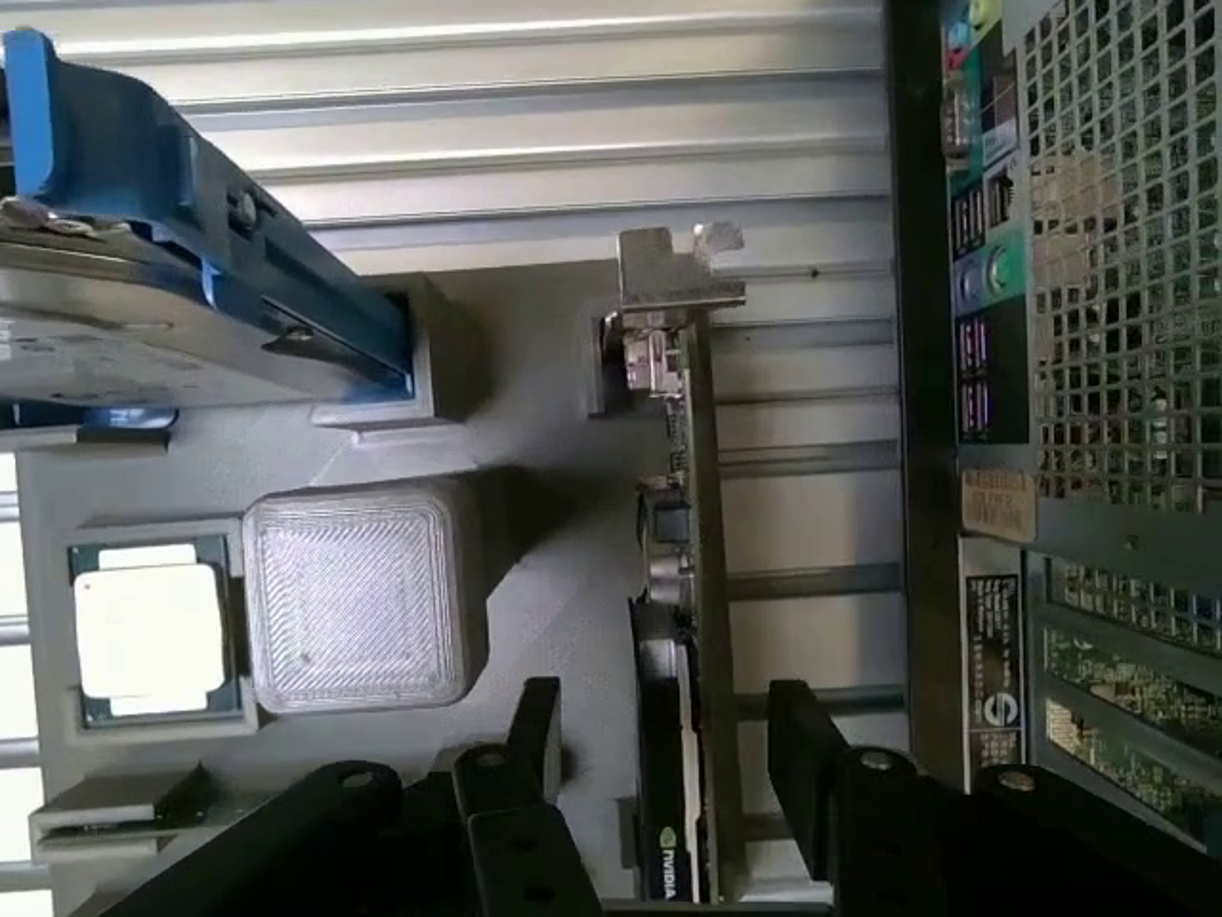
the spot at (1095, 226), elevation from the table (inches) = 3.2
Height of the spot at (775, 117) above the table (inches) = 0.0
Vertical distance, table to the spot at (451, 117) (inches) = 0.0
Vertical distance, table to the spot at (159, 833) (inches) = 1.0
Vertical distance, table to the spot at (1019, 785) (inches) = 5.5
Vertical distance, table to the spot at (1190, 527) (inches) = 4.1
